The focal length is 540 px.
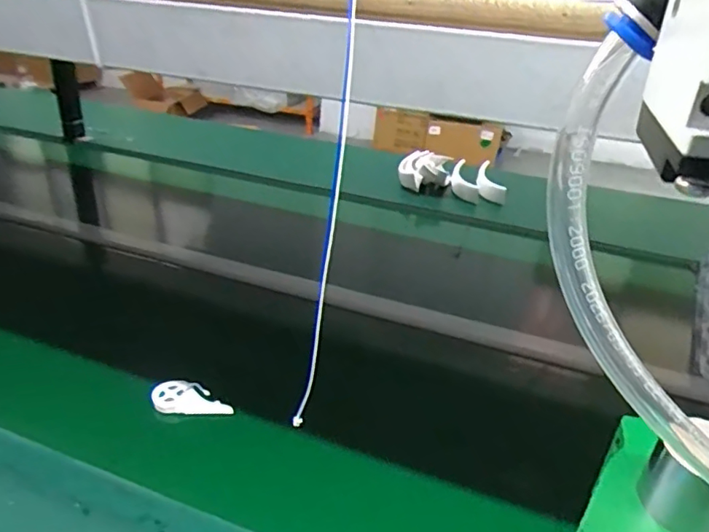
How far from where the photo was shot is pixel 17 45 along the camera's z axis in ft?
1.14

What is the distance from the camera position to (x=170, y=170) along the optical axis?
1509mm

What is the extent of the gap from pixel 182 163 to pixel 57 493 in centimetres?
111.1

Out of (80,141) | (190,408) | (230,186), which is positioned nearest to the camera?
(190,408)

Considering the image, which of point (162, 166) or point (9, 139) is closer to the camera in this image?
point (162, 166)

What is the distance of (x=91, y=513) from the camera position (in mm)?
497

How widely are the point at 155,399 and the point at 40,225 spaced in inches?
25.71

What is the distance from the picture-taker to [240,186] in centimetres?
136.6

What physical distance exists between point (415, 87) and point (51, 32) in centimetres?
23.5

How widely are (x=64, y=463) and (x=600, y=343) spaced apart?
0.57 m

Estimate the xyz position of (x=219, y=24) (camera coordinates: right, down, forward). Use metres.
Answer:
(-0.077, -0.138, 0.307)

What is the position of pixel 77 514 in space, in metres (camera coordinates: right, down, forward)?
(-0.258, 0.232, 0.495)

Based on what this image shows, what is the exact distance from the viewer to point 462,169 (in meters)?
1.32

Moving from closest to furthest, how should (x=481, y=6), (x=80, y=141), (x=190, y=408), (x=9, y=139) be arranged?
(x=481, y=6) < (x=190, y=408) < (x=80, y=141) < (x=9, y=139)

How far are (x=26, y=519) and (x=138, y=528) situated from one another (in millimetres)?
102

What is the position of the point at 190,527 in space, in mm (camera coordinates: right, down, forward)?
(-151, 242, 496)

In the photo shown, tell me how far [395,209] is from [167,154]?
73.2cm

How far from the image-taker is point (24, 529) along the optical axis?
1.561ft

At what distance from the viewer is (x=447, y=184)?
1.31 m

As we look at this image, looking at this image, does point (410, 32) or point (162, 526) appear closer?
point (410, 32)

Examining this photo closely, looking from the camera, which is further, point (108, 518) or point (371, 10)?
point (108, 518)

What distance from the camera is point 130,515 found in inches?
19.66

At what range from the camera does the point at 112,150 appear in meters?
1.55
